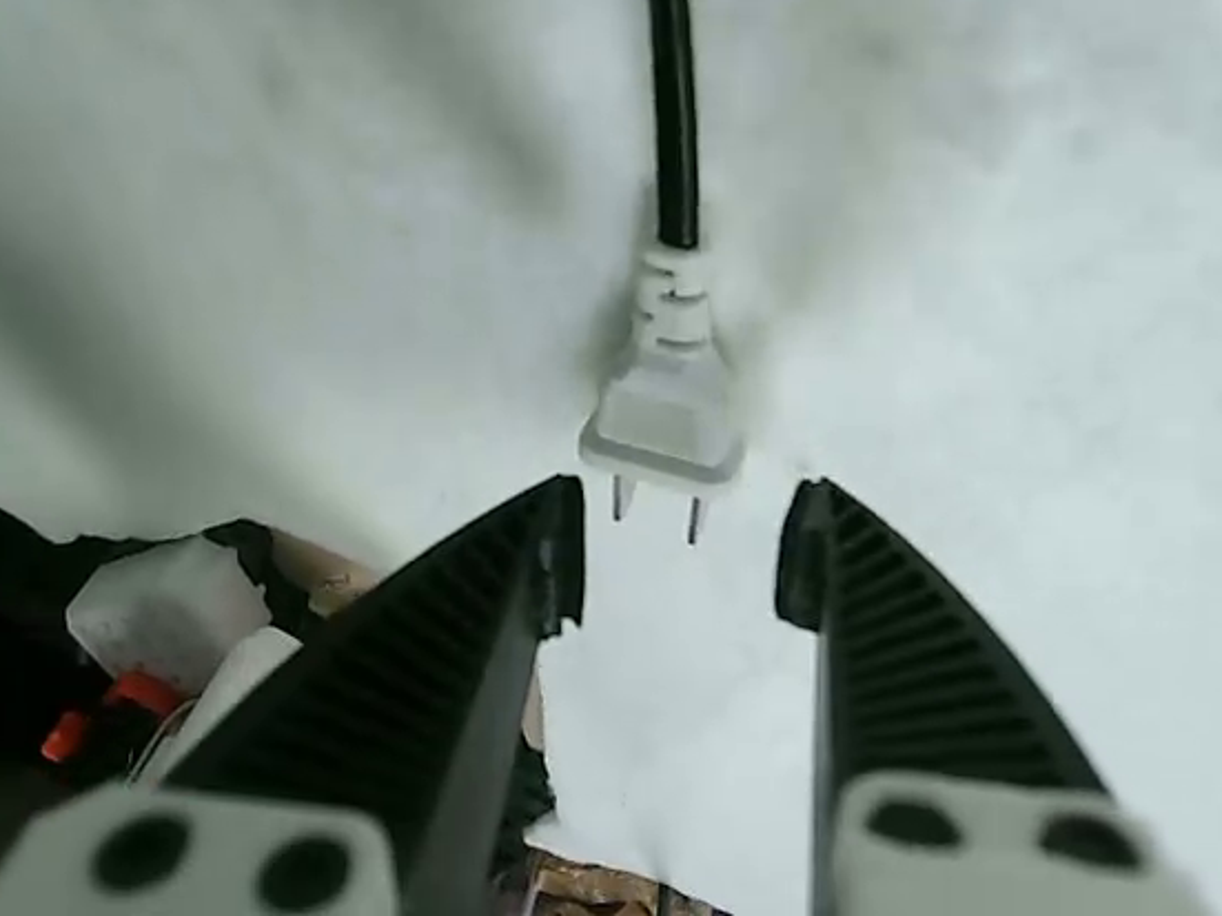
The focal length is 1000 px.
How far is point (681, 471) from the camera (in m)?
0.134
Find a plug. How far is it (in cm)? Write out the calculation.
Location: (664, 426)
Opposite edges: (612, 370), (734, 412)
Size in the image = √((734 - 612)² + (412 - 370)²) = 129 px
True size ≈ 1.8 cm
Depth = focal length × true size / size in the image = 1000 × 1.8 / 129 = 14.0 cm
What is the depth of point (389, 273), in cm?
14.4
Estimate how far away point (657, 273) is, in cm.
12.6
